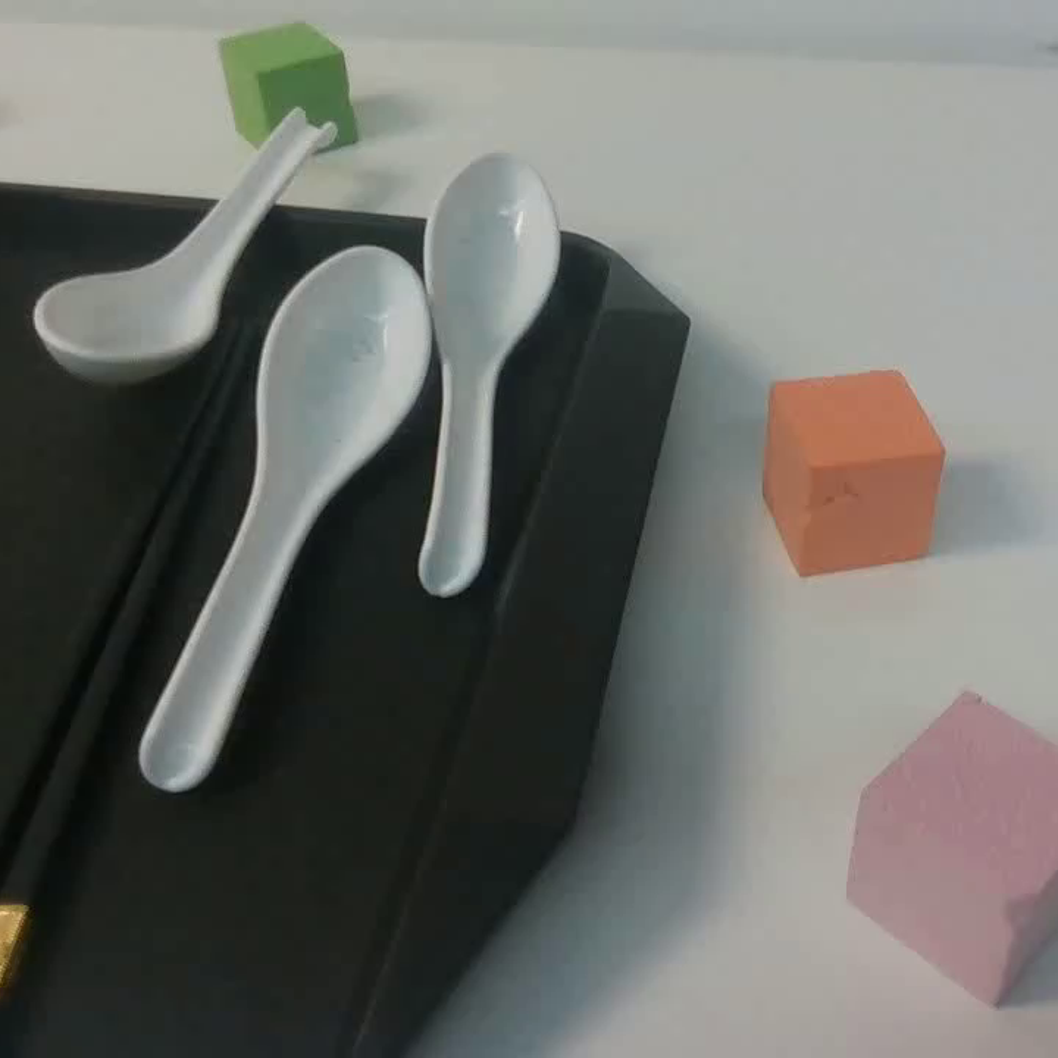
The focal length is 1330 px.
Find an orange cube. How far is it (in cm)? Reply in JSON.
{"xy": [853, 466], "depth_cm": 29.5}
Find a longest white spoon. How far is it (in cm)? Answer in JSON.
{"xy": [304, 440], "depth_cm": 32.1}
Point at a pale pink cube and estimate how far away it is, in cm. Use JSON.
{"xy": [966, 838], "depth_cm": 23.1}
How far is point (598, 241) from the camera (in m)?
0.42
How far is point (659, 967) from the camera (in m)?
0.24
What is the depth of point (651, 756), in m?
0.27
